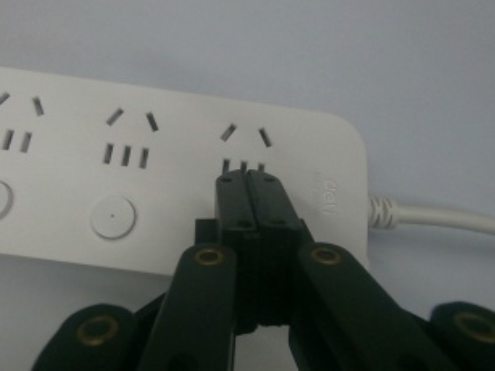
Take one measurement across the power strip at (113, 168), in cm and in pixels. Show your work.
True size ~ 6.5 cm
Opposite edges: (102, 264), (124, 83)
Size in pixels = sqrt((124 - 102)**2 + (264 - 83)**2) = 182 px
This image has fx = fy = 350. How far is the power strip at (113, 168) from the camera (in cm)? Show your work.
Depth = focal length * true size / size in pixels = 350 * 6.5 / 182 = 12.5 cm
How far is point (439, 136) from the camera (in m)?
0.172
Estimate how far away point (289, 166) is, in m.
0.127
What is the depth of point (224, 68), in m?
0.173
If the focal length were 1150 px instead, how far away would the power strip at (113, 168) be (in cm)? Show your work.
Depth = focal length * true size / size in pixels = 1150 * 6.5 / 182 = 41.1 cm
